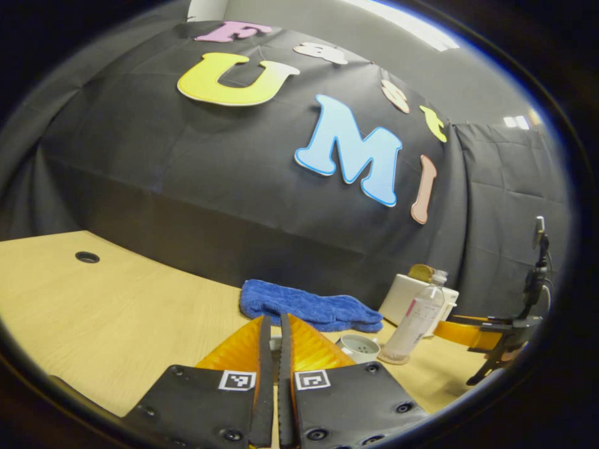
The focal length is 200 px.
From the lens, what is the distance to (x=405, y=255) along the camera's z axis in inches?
25.74

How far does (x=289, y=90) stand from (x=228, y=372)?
705 millimetres

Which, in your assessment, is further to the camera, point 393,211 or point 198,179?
point 393,211

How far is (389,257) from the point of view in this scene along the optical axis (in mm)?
624

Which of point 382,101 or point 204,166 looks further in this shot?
point 382,101

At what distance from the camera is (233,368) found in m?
0.061

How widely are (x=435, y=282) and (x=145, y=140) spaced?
0.741 metres

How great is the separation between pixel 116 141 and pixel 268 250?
0.562m

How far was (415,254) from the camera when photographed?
0.676 meters

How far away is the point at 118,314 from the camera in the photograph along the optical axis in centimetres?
15.4

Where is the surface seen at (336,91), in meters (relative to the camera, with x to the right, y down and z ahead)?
(0.151, -0.537, 0.555)

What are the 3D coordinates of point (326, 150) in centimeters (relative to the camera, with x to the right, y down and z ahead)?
(8.0, -23.7, 52.9)

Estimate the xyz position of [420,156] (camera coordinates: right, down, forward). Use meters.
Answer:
(0.520, -0.324, 0.685)

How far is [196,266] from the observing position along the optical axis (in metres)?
0.440

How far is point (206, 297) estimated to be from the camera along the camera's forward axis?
1.116 ft

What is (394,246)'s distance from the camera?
0.628 m

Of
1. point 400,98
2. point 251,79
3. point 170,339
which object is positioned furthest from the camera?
point 400,98

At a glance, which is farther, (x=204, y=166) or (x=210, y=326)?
(x=204, y=166)

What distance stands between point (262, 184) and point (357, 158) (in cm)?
30.9

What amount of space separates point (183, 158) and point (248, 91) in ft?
0.939

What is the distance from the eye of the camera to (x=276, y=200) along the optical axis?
49.0 cm

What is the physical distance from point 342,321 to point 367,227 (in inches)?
12.54

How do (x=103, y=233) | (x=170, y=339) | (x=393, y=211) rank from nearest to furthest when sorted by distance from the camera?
(x=170, y=339), (x=103, y=233), (x=393, y=211)
